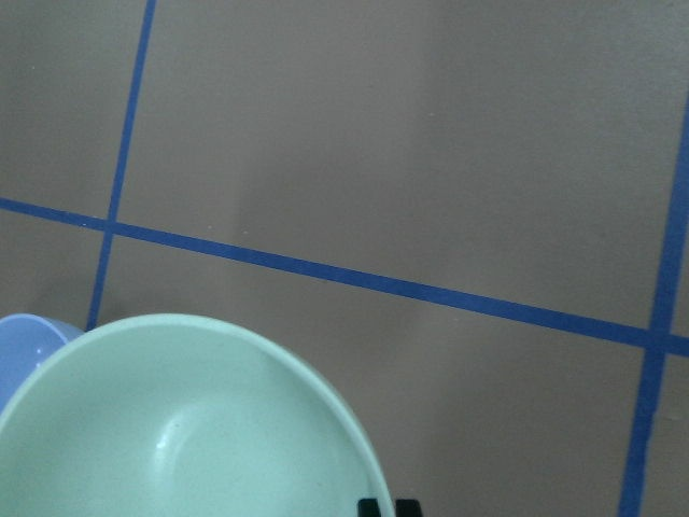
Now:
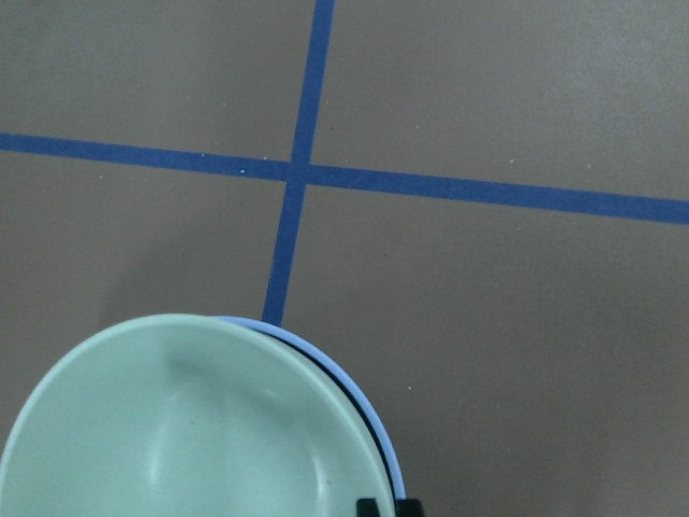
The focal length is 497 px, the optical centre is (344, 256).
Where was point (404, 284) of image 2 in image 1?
[154, 297]
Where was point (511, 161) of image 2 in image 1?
[211, 227]
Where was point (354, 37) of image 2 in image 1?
[143, 144]
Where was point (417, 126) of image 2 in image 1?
[168, 202]
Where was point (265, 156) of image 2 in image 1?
[96, 216]
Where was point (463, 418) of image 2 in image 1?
hidden
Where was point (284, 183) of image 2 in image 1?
[104, 233]
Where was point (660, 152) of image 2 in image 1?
[283, 226]
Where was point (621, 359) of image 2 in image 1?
hidden
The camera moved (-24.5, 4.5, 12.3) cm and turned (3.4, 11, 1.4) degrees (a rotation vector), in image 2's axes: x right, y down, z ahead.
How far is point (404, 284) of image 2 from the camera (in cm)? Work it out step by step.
Same point in image 1: (154, 297)
Lens distortion: small
Without the rotation = (154, 297) rotated by (-3.4, -11, -1.4) degrees = (34, 339)
Disparity in x = 34 - 404 = -370 px
Pixels from centre = 34 - 344 = -310 px
Depth = (focal length · move right - pixels from centre · move ahead) / disparity = (497 · (-24.5) - (-310) · 12.3) / (-370) = (-12176.5 - (-3813)) / (-370) = -8363.5 / (-370) = 22.6 cm
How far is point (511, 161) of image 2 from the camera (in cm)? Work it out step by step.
Same point in image 1: (211, 227)
Lens distortion: small
Without the rotation = (211, 227) rotated by (-3.4, -11, -1.4) degrees = (102, 260)
Disparity in x = 102 - 511 = -409 px
Pixels from centre = 102 - 344 = -242 px
Depth = (focal length · move right - pixels from centre · move ahead) / disparity = (497 · (-24.5) - (-242) · 12.3) / (-409) = (-12176.5 - (-2976.6)) / (-409) = -9199.9 / (-409) = 22.5 cm
